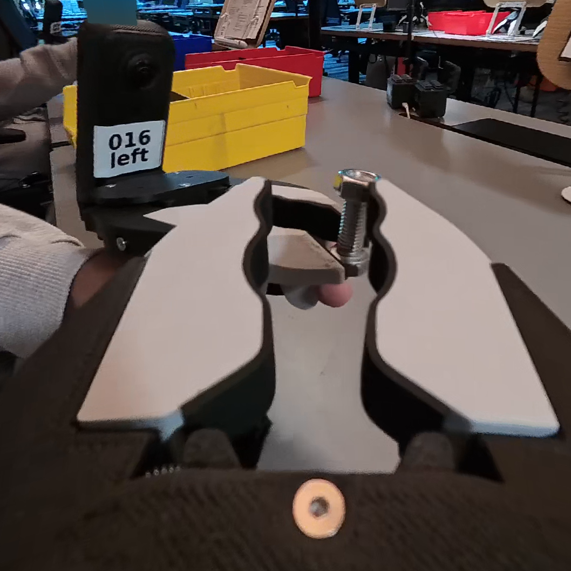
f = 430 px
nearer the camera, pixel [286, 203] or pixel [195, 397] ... pixel [195, 397]
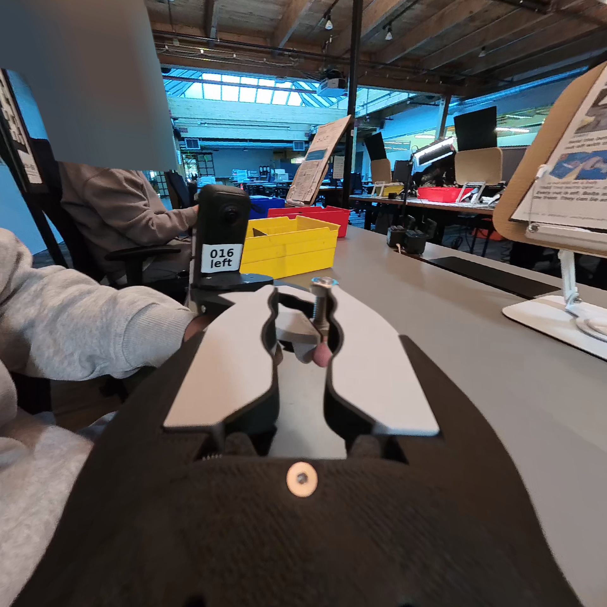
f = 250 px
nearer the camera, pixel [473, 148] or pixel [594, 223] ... pixel [594, 223]
